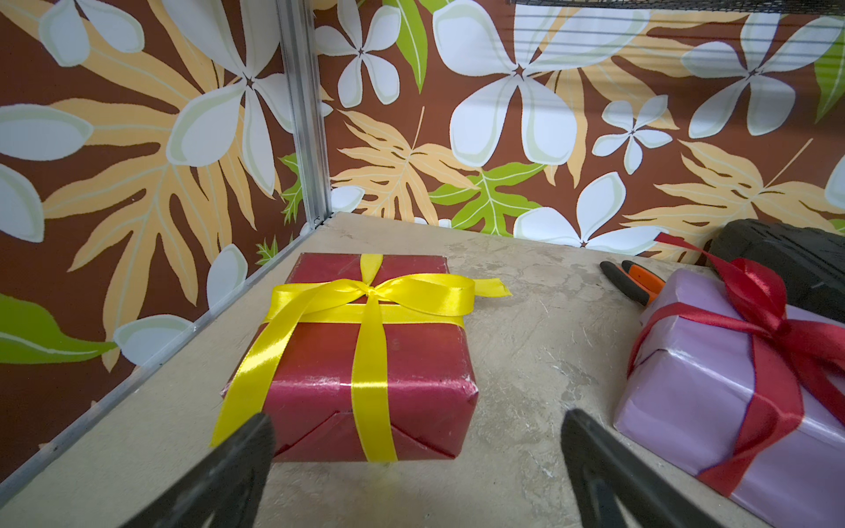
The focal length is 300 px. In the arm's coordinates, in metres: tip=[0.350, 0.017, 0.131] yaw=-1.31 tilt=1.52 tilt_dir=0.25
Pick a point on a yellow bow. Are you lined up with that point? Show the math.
Yellow bow: pixel (370, 292)
Where the gripper would land if it went straight down: below the image
Gap right in the image ≈ -0.034 m
Gap up in the image ≈ 0.117 m
Image right, in the arm's axes = (cos(yaw), sin(yaw)) = (cos(-1.31), sin(-1.31)) = (0.258, -0.966)
Image up, in the arm's axes = (-sin(yaw), cos(yaw)) = (0.966, 0.258)
Move = gap right × image right + gap up × image up = -0.034 × (0.258, -0.966) + 0.117 × (0.966, 0.258) = (0.104, 0.063) m
Goal = tip + move = (0.350, 0.017) + (0.104, 0.063) = (0.454, 0.080) m
Length of the move = √(0.104² + 0.063²) = 0.122 m
Lined up (within 0.02 m)? 0.122 ≥ 0.02, so no
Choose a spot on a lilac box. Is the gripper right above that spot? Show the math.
Lilac box: pixel (686, 392)
Where the gripper would land if it went straight down: below the image
Gap right in the image ≈ 0.169 m
Gap up in the image ≈ 0.064 m
Image right, in the arm's axes = (cos(yaw), sin(yaw)) = (cos(-1.31), sin(-1.31)) = (0.258, -0.966)
Image up, in the arm's axes = (-sin(yaw), cos(yaw)) = (0.966, 0.258)
Move = gap right × image right + gap up × image up = 0.169 × (0.258, -0.966) + 0.064 × (0.966, 0.258) = (0.105, -0.147) m
Goal = tip + move = (0.350, 0.017) + (0.105, -0.147) = (0.455, -0.130) m
Length of the move = √(0.105² + (-0.147)²) = 0.181 m
Lined up (within 0.02 m)? 0.181 ≥ 0.02, so no
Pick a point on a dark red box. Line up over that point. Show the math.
Dark red box: pixel (420, 366)
Where the gripper would land if it went straight down: below the image
Gap right in the image ≈ 0.003 m
Gap up in the image ≈ 0.062 m
Image right, in the arm's axes = (cos(yaw), sin(yaw)) = (cos(-1.31), sin(-1.31)) = (0.258, -0.966)
Image up, in the arm's axes = (-sin(yaw), cos(yaw)) = (0.966, 0.258)
Move = gap right × image right + gap up × image up = 0.003 × (0.258, -0.966) + 0.062 × (0.966, 0.258) = (0.061, 0.013) m
Goal = tip + move = (0.350, 0.017) + (0.061, 0.013) = (0.411, 0.030) m
Length of the move = √(0.061² + 0.013²) = 0.062 m
Lined up to begin with (within 0.02 m)? 0.062 ≥ 0.02, so no
